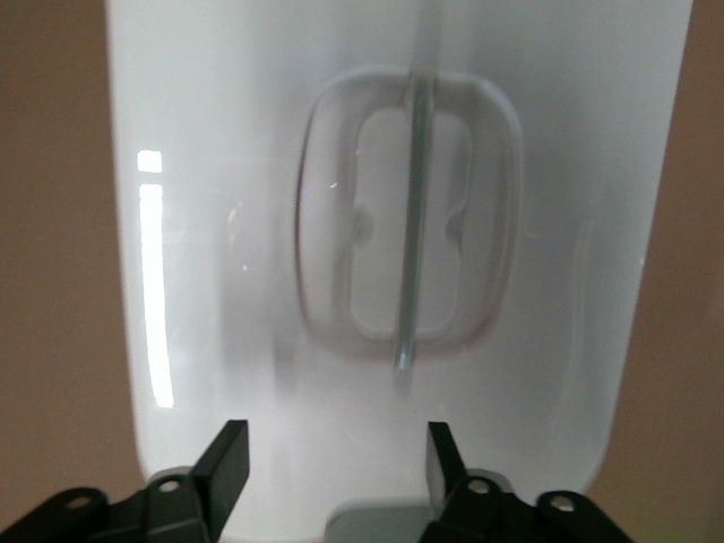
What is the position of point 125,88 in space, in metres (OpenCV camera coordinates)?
(-0.100, -0.078, 0.180)

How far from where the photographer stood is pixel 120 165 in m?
0.19

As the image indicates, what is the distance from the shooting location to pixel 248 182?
19.4 centimetres

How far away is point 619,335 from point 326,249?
16.3 centimetres

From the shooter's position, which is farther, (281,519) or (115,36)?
(281,519)

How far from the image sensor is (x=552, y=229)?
213mm

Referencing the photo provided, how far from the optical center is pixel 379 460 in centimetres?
22.7

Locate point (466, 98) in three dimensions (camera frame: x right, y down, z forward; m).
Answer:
(0.045, -0.080, 0.196)

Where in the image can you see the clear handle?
(414, 221)

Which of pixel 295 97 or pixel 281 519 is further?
pixel 281 519

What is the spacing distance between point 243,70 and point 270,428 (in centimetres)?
16.6

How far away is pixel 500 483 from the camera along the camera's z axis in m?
0.24

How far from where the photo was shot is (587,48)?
19.6 centimetres

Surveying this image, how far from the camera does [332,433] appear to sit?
0.730ft

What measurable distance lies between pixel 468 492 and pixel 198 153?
166 mm

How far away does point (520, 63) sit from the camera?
0.638 ft

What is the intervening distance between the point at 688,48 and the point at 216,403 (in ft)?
0.92
